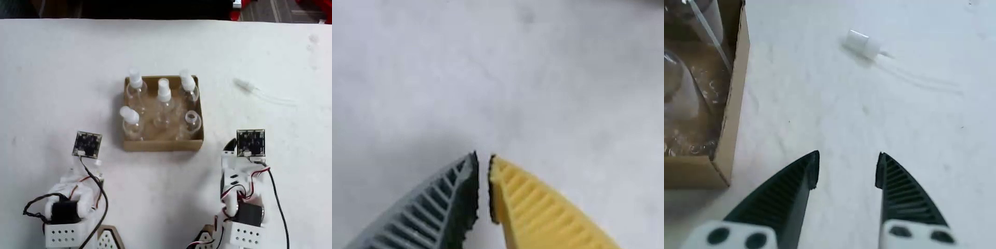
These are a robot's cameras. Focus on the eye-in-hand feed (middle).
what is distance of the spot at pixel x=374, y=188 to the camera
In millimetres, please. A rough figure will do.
175 millimetres.
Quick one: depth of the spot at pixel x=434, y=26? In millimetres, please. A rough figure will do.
Approximately 177 millimetres.
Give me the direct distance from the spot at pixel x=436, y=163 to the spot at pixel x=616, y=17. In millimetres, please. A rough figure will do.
93 millimetres or so.
